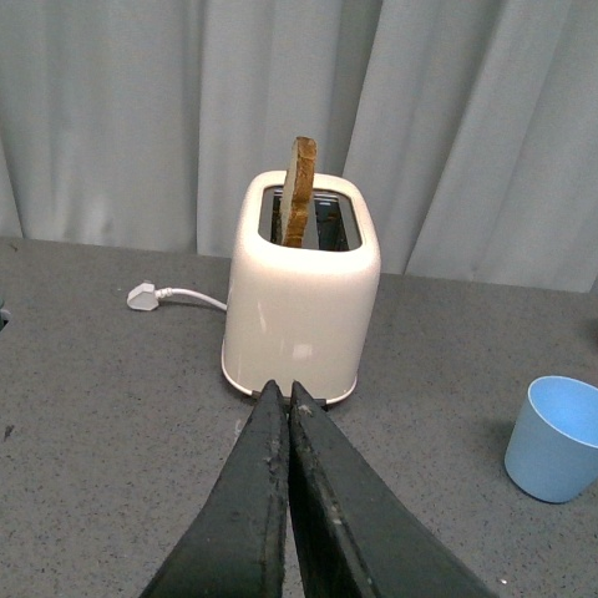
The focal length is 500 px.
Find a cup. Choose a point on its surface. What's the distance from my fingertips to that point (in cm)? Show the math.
Where the fingertips would meet: pixel (274, 411), depth ≈ 10.2 cm
Cup: pixel (564, 464), depth ≈ 37.8 cm
Forward = object depth − fingertip depth = 37.8 − 10.2 = 27.6 cm
Right of the fingertips ≈ 24.8 cm
Down from the fingertips ≈ 10.0 cm
Straight-line distance = √(forward² + right² + down²) = √(27.6² + 24.8² + 10.0²) = 38.4 cm
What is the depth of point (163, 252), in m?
0.753
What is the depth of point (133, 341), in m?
0.566
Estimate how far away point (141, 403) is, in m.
0.485
